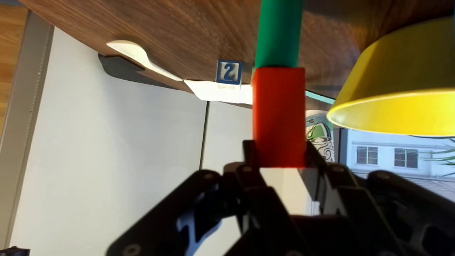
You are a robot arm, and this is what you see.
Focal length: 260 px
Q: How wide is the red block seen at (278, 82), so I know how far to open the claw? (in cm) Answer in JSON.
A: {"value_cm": 3.0}
